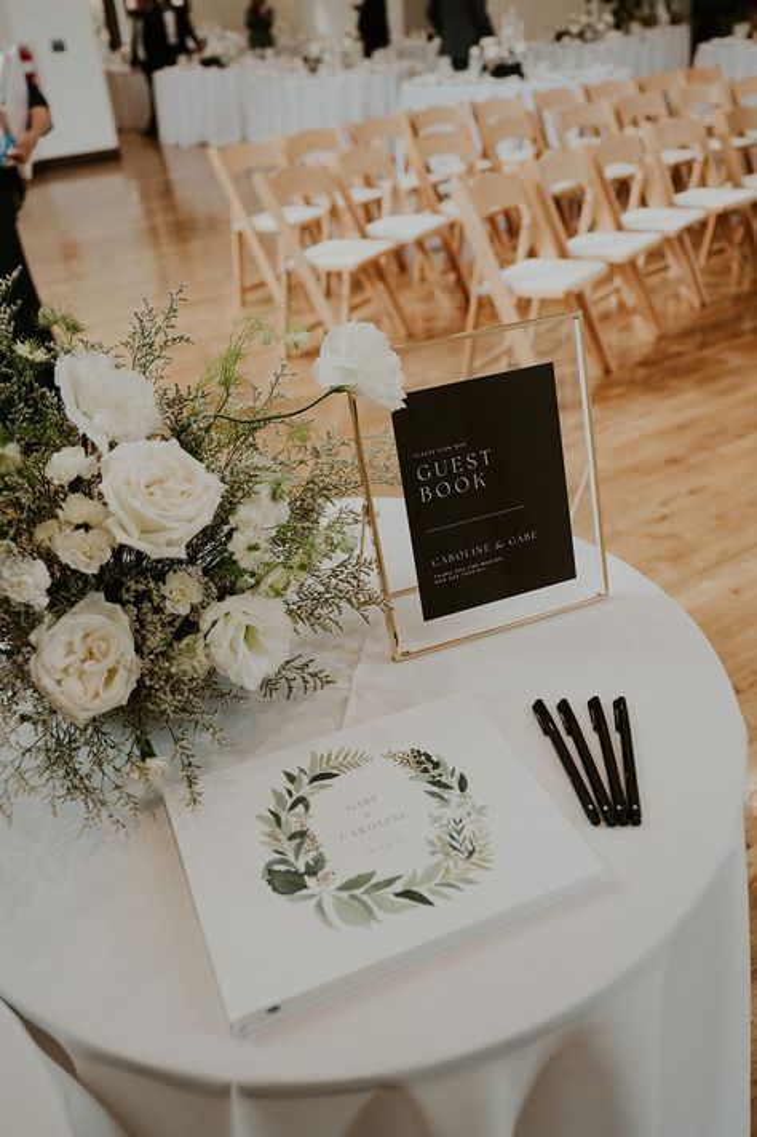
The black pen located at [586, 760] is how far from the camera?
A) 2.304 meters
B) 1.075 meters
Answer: B)
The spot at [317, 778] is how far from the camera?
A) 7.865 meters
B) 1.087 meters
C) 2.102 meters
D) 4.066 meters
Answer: B)
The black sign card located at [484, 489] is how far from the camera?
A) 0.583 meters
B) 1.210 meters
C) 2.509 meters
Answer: B)
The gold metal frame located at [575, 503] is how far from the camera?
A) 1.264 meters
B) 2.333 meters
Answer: A)
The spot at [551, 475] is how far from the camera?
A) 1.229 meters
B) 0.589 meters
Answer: A)
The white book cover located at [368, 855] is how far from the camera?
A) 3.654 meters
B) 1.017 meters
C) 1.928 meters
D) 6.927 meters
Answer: B)
